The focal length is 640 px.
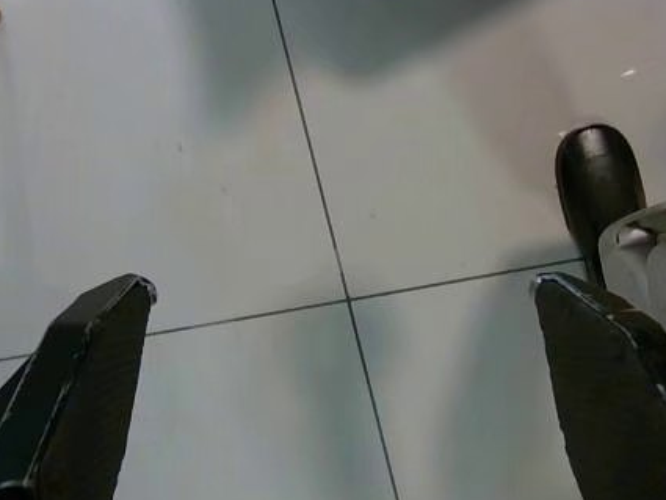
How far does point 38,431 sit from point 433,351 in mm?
632

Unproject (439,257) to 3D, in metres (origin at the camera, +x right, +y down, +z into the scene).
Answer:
(0.108, 0.007, 0.655)

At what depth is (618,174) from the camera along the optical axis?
1.872 ft

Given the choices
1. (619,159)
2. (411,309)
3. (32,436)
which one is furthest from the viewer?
(411,309)

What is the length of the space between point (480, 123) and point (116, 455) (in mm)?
577

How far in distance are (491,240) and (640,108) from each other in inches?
7.14

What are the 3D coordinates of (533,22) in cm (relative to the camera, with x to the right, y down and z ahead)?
(18.7, -21.2, 59.2)

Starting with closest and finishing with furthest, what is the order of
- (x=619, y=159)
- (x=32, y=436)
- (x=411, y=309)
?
1. (x=32, y=436)
2. (x=619, y=159)
3. (x=411, y=309)

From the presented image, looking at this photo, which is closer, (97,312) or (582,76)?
(97,312)

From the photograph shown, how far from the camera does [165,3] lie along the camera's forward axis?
0.662 m

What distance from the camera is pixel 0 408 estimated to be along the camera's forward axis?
0.239 ft

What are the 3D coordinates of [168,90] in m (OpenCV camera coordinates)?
(-0.181, -0.176, 0.683)

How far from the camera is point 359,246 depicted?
0.669 m

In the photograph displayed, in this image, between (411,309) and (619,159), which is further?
(411,309)

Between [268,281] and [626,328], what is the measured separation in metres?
0.630

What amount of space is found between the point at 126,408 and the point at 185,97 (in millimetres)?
627

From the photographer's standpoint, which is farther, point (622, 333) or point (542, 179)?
point (542, 179)

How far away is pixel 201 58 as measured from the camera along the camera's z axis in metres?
0.666

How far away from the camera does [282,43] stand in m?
0.642

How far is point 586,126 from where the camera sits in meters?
0.604

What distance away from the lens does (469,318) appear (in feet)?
2.178

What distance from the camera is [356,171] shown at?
651 millimetres

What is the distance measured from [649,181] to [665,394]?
1.946ft
